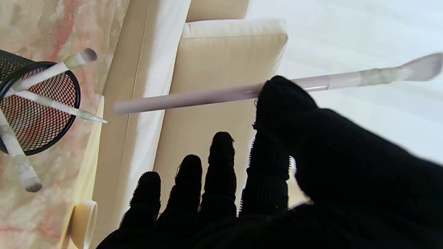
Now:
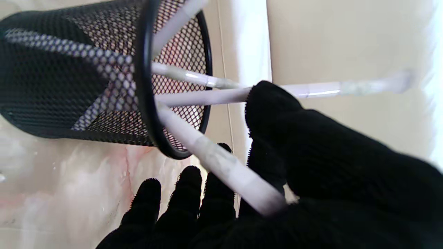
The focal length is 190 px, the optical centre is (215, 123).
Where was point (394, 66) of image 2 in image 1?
[243, 127]
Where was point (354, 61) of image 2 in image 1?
[223, 115]
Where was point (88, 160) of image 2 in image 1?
out of view
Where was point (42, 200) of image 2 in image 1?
out of view
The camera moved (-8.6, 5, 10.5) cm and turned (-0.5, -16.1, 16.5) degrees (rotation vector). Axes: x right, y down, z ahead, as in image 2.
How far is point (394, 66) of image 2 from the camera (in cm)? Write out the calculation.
Match in image 1: (243, 127)
Lens distortion: small
Without the rotation = (243, 127) rotated by (0.5, 16.1, -16.5) degrees = (300, 109)
Parallax in x = 300 − 394 = -94 px
Pixels from centre = 300 − 215 = 85 px
Depth = (focal length × move right − pixels from centre × move ahead) ÷ parallax = (190 × (-8.6) − 85 × 10.5) ÷ (-94) = (-1634 − 892.5) ÷ (-94) = -2526.5 ÷ (-94) = 26.9 cm
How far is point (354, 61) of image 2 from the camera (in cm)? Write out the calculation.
Match in image 1: (223, 115)
Lens distortion: small
Without the rotation = (223, 115) rotated by (0.5, 16.1, -16.5) degrees = (275, 103)
Parallax in x = 275 − 354 = -79 px
Pixels from centre = 275 − 215 = 60 px
Depth = (focal length × move right − pixels from centre × move ahead) ÷ parallax = (190 × (-8.6) − 60 × 10.5) ÷ (-79) = (-1634 − 630) ÷ (-79) = -2264 ÷ (-79) = 28.7 cm
